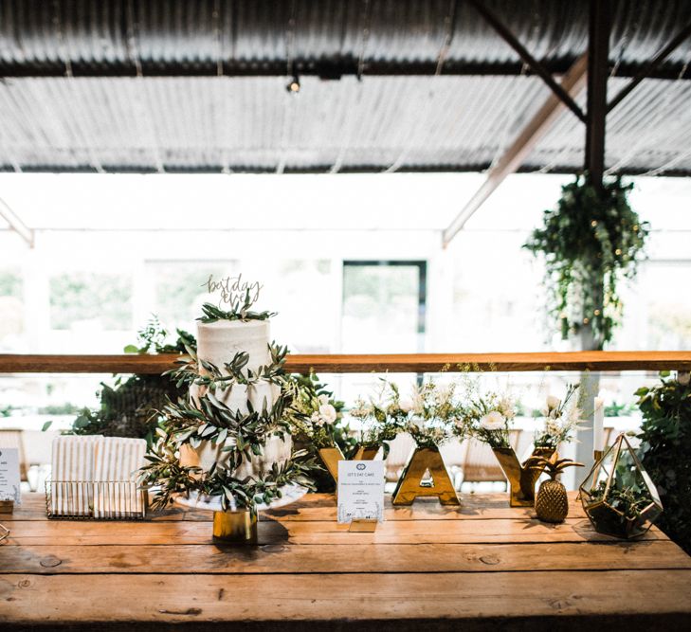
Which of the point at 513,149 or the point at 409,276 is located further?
the point at 409,276

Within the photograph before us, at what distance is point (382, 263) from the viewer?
771cm

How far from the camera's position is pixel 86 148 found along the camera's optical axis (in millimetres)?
5477

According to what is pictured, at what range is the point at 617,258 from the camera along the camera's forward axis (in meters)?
3.75

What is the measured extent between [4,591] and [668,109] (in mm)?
5758

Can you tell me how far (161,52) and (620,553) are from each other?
170 inches

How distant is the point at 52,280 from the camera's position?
7.39 m

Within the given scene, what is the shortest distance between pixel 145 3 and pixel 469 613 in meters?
4.30

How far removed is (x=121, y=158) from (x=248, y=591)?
204 inches

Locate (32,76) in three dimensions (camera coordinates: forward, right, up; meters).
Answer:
(4.48, -2.39, 1.84)

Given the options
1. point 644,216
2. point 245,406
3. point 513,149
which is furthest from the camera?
point 644,216

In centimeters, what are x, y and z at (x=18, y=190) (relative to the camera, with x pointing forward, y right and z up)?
(643, -359, 137)

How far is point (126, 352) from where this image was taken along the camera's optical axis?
2.75 metres

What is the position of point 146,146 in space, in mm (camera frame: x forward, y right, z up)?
(5418, -1842, 1570)

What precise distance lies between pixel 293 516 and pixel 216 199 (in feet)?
17.9

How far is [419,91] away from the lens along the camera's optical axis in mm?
4820

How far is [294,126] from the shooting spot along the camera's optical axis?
5254 mm

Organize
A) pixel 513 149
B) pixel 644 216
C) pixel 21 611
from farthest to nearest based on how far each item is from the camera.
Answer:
pixel 644 216 > pixel 513 149 > pixel 21 611

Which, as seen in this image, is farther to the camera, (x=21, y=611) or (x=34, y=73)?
(x=34, y=73)

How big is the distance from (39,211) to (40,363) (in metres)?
5.68

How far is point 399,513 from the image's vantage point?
5.74 feet

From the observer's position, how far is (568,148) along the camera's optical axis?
5.71 meters
